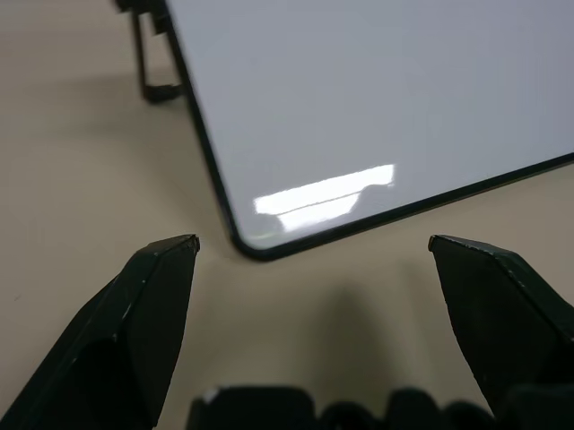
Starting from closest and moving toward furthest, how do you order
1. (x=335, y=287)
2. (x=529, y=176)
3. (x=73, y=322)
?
(x=73, y=322), (x=335, y=287), (x=529, y=176)

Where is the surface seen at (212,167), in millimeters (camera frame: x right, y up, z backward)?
(-27, 18, -130)

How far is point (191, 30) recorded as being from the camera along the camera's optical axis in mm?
141

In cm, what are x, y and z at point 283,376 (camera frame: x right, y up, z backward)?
(-0.1, -4.7, -10.4)

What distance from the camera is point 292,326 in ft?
0.378

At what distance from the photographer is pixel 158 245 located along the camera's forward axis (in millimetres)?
83

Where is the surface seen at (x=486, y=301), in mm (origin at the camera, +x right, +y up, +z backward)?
(43, -18, -75)

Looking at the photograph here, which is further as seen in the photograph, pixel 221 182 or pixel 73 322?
pixel 221 182

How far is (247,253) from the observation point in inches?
4.98

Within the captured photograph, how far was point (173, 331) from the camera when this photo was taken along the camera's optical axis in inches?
3.15

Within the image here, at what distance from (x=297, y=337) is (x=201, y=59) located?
111 mm

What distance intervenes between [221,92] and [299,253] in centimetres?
7.0

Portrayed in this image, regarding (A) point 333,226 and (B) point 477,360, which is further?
(A) point 333,226

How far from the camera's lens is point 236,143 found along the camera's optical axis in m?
0.134

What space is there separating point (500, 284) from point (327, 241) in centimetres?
7.0

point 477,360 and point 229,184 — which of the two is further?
point 229,184

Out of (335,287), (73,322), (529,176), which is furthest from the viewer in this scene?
(529,176)

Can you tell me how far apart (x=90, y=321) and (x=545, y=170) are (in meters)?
0.198

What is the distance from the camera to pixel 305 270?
0.429ft

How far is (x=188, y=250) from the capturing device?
0.093 metres

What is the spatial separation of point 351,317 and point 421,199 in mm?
61

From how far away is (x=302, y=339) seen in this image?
0.113 metres
